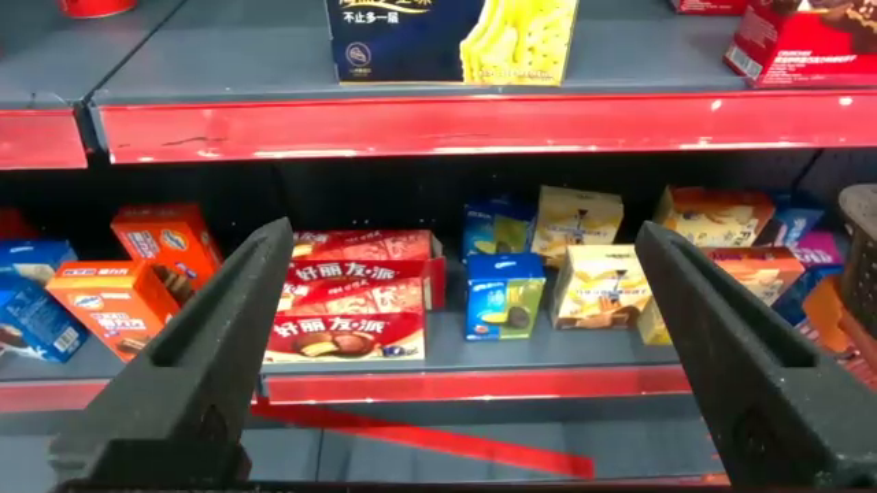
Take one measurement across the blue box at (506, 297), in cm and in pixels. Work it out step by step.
Actual size ~ 9.5 cm
Endpoints: (469, 297), (540, 297)
Size in pixels = 540 - 469 = 71 px
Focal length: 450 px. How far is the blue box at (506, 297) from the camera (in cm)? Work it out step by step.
Depth = focal length * actual size / size in pixels = 450 * 9.5 / 71 = 60.2 cm
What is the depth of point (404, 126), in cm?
32.5
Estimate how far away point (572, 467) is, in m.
0.892
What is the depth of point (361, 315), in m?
0.558
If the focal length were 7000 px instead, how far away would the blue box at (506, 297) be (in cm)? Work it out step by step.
Depth = focal length * actual size / size in pixels = 7000 * 9.5 / 71 = 936.6 cm
